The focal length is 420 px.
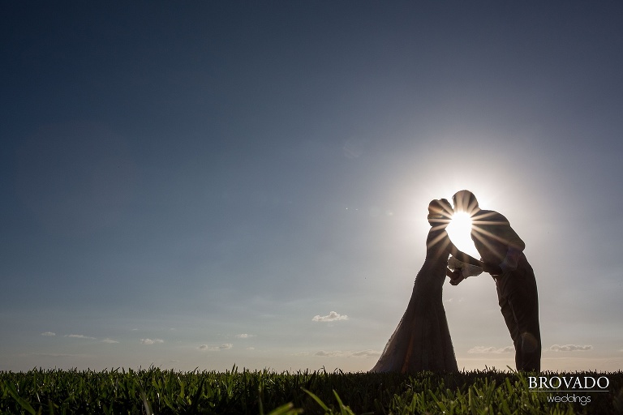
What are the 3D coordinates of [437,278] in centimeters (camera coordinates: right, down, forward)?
(258, 145, 864)

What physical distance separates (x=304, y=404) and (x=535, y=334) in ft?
21.3

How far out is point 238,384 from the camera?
3.85m

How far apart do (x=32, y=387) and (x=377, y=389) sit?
3.21 m

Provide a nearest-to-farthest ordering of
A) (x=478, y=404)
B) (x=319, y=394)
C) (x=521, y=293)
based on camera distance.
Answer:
(x=478, y=404) < (x=319, y=394) < (x=521, y=293)

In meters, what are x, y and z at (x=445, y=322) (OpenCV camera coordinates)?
(2.69, 2.30, 8.48)

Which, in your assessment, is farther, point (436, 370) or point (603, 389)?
point (436, 370)

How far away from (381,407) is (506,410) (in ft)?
2.34

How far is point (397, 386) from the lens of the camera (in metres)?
4.22

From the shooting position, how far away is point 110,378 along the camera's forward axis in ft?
16.0

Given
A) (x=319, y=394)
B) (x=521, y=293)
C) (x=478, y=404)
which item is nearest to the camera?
(x=478, y=404)

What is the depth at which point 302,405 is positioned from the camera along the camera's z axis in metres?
2.59

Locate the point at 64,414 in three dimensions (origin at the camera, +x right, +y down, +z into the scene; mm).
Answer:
(-1362, 1143, 2334)

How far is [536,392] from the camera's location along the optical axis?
3.18m

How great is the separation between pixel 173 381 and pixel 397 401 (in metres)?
2.18

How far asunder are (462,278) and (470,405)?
685 centimetres

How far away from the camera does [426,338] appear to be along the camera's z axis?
26.8 ft

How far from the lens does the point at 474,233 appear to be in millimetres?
8203

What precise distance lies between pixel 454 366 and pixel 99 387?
21.9 ft

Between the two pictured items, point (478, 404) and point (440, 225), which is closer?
point (478, 404)

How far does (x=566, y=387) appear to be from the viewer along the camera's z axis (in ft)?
12.2

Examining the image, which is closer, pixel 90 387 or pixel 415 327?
pixel 90 387

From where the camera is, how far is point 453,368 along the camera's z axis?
8.24 metres
